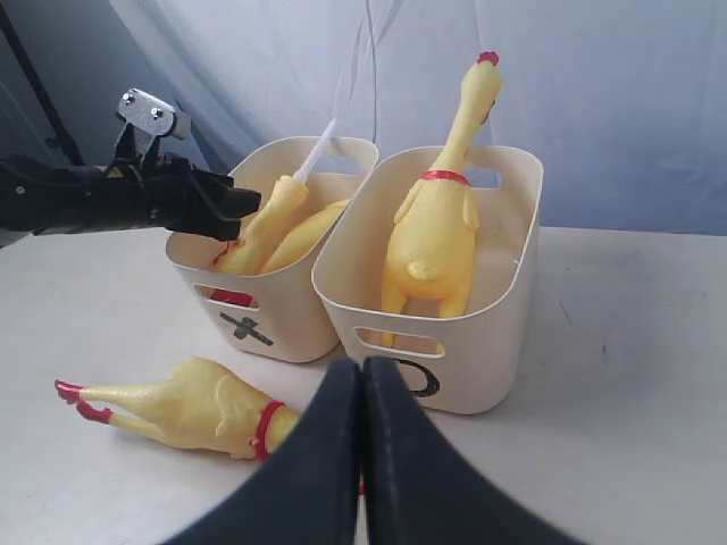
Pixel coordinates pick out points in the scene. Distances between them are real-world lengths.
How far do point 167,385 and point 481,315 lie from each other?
0.293 metres

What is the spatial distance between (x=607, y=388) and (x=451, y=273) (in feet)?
0.566

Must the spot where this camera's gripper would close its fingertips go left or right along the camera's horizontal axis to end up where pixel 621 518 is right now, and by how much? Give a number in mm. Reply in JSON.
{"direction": "right", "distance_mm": 196}

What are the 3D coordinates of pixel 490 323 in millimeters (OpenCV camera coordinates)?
(98, 57, 428)

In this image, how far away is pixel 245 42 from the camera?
866 millimetres

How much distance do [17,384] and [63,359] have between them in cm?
5.7

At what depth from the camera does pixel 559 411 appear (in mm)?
502

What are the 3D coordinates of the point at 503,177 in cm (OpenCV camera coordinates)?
(15.2, -7.6, 60.2)

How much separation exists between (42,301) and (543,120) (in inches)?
29.44

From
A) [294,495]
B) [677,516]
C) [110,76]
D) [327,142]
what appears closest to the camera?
[294,495]

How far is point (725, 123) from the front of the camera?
0.652 m

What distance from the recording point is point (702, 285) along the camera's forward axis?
572 millimetres

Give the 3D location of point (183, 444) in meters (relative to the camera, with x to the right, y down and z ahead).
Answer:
(-0.168, 0.184, 0.529)

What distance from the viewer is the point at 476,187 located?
644 mm

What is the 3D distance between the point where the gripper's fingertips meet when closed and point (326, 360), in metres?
0.493

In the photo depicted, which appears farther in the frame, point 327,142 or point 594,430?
point 327,142

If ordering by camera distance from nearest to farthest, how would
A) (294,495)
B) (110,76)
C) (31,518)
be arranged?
(294,495), (31,518), (110,76)

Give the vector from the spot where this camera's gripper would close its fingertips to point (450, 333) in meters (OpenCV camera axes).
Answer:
(0.067, 0.032, 0.301)

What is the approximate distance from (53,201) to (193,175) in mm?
120

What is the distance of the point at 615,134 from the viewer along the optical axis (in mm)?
716

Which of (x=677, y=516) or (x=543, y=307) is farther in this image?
(x=543, y=307)

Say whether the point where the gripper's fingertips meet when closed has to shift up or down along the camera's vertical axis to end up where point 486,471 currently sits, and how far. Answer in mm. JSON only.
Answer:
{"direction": "down", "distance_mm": 156}

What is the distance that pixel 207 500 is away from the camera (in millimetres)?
512

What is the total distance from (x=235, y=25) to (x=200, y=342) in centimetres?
48.5

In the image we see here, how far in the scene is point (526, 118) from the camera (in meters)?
0.751

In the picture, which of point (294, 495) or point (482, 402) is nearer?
point (294, 495)

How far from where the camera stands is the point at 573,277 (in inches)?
24.37
